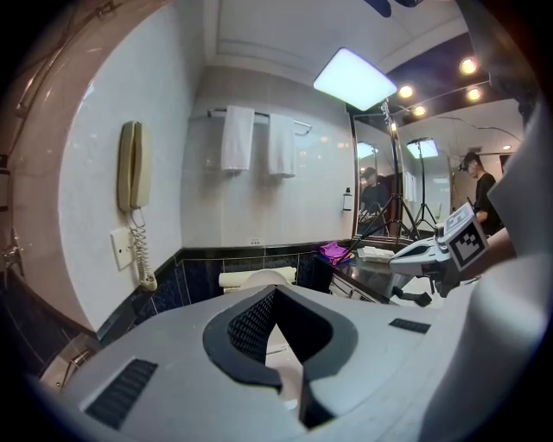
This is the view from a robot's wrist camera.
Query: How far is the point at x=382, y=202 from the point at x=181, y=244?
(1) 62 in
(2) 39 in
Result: 1
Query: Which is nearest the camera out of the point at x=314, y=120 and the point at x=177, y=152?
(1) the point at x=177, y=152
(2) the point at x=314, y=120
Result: 1
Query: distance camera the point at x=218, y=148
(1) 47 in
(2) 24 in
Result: 2
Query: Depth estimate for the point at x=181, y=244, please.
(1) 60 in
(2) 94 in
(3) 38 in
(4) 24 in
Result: 4
